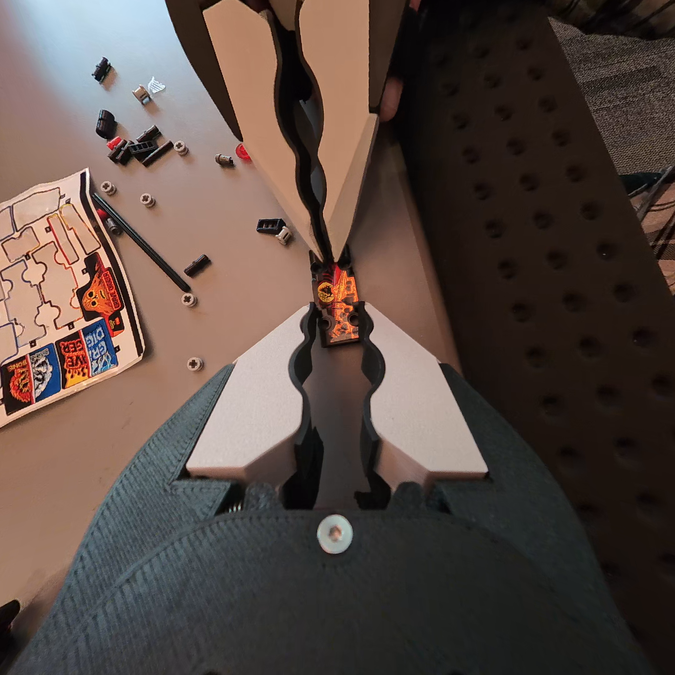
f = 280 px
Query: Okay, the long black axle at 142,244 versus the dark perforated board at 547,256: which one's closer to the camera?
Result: The dark perforated board.
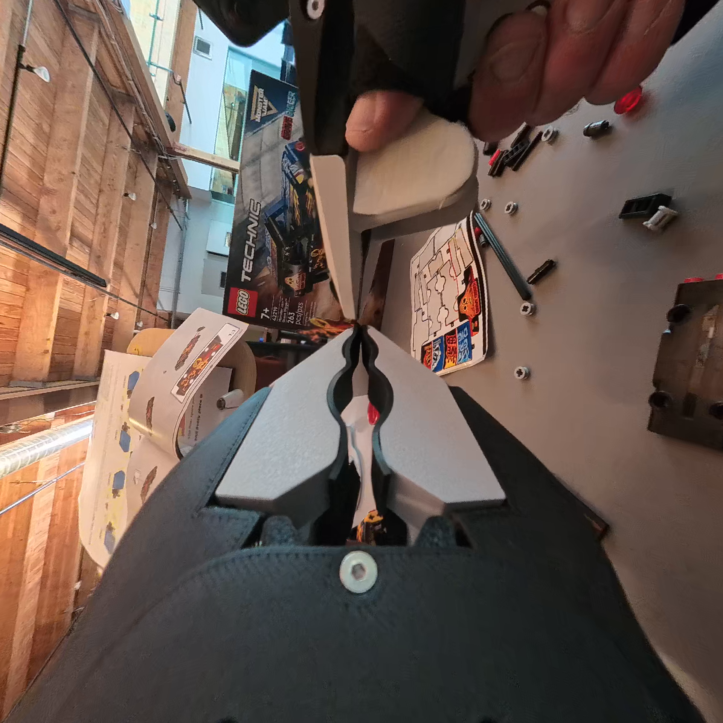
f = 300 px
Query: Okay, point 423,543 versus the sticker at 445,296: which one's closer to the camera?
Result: Point 423,543.
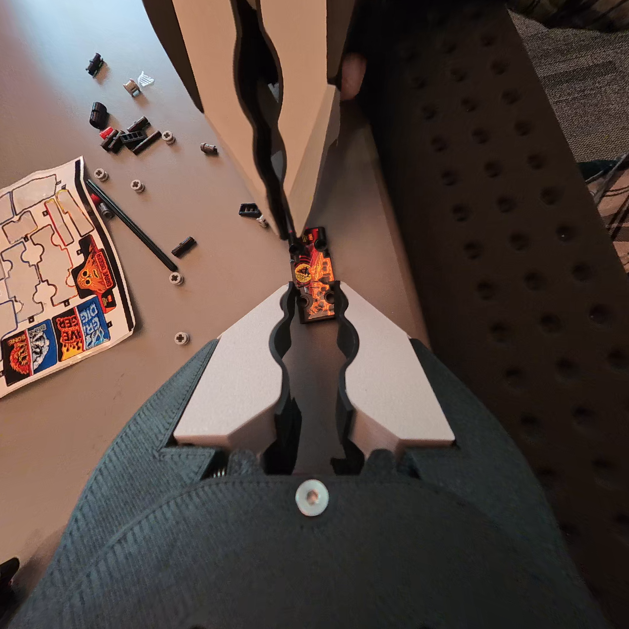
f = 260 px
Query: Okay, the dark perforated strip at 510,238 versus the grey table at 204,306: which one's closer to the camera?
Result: The dark perforated strip.
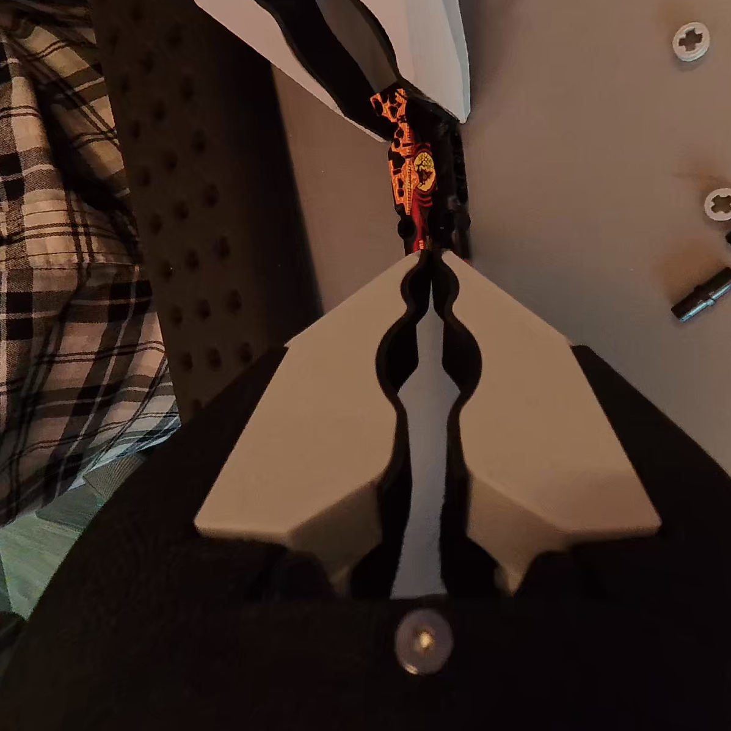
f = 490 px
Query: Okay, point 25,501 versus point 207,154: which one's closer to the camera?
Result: Point 207,154.
